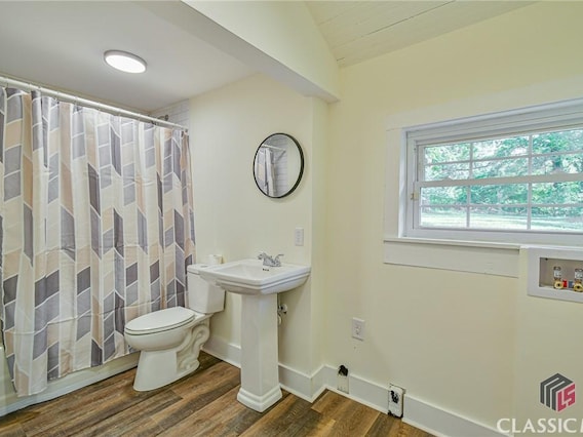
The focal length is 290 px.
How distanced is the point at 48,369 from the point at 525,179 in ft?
10.1

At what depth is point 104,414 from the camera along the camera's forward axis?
180cm

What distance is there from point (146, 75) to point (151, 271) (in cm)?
155

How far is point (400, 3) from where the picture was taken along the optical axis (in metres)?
1.53

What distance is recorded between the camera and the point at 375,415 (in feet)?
5.80

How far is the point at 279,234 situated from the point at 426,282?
1.00 metres

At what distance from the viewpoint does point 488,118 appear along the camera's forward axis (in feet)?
5.01

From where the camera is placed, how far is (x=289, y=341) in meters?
2.06

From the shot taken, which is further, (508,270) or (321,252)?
(321,252)

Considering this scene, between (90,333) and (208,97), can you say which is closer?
(90,333)

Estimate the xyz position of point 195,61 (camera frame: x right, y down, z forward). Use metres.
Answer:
(-0.68, -1.11, 2.06)

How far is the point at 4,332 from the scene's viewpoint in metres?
1.79

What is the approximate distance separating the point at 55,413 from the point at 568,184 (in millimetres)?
3160

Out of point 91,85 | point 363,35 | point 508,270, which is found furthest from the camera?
point 91,85

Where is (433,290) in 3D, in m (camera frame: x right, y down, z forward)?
(0.82, 0.42, 1.66)

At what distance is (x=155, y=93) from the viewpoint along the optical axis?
2.62m

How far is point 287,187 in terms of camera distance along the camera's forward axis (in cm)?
203

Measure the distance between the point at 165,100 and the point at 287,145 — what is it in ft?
4.95

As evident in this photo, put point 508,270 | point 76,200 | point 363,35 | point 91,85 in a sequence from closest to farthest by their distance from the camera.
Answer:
1. point 508,270
2. point 363,35
3. point 76,200
4. point 91,85

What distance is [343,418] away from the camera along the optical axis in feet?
5.76

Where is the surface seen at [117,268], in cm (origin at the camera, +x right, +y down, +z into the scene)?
(-133, 38, 223)

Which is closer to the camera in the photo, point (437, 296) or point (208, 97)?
point (437, 296)

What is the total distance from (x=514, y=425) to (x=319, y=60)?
7.16 feet
